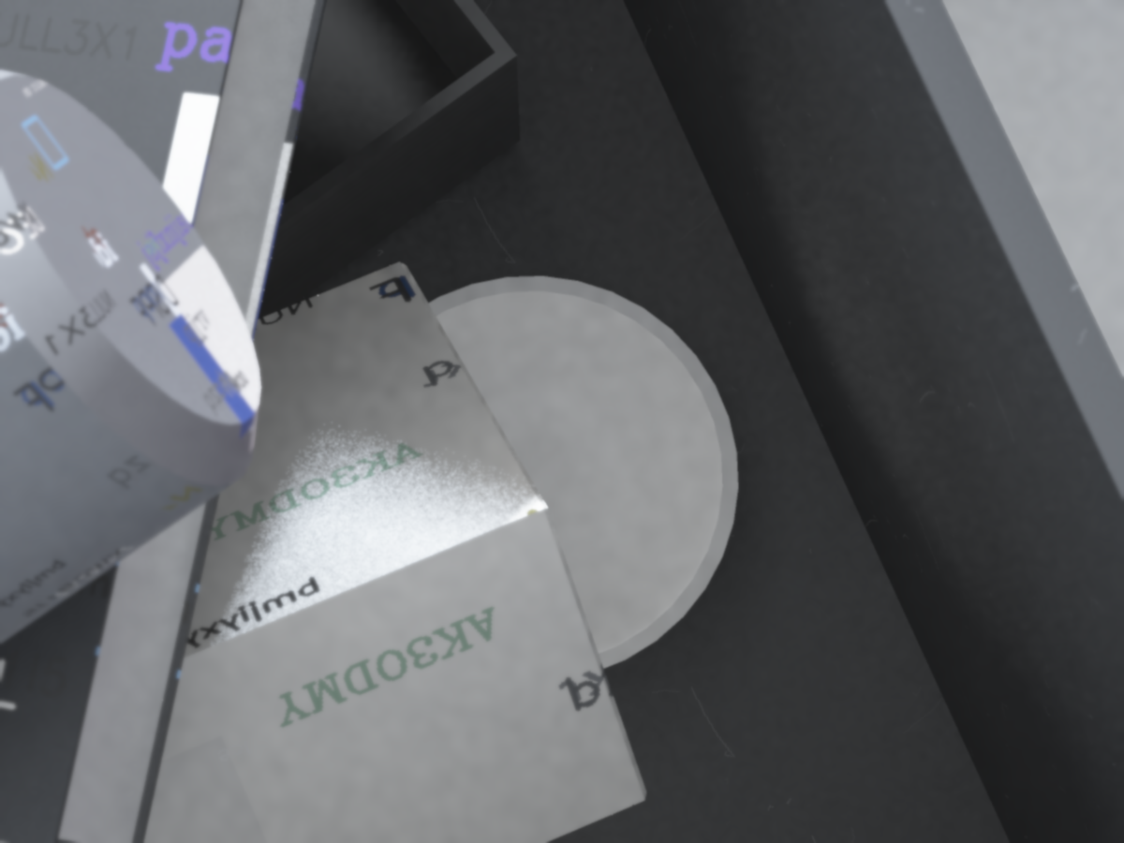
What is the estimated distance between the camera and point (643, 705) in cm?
69.3

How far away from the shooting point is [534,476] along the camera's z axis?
2.295ft

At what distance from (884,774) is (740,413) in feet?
0.255

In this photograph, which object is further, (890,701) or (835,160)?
(890,701)

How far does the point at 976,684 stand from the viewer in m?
0.651

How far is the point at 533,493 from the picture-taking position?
22.41 inches

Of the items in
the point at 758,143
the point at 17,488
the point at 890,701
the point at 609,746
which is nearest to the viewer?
the point at 17,488

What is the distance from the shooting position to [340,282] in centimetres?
71.3

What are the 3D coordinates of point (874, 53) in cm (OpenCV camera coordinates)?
(4.6, -5.4, 51.8)

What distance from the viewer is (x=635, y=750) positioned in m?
0.691

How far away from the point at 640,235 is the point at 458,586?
164 mm

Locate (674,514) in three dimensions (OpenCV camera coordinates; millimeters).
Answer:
(22, 18, 692)

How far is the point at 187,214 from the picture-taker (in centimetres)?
52.3

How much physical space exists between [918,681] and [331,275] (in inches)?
5.62

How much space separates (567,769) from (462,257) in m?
0.155

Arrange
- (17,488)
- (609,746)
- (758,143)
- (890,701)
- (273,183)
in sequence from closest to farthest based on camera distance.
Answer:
(17,488), (273,183), (609,746), (758,143), (890,701)

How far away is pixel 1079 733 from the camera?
1.892 feet

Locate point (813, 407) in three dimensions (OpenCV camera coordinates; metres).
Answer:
(0.050, -0.003, 0.703)

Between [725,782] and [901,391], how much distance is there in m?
0.117

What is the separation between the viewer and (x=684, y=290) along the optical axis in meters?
0.712

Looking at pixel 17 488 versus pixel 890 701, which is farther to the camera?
pixel 890 701

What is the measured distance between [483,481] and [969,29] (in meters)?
0.203
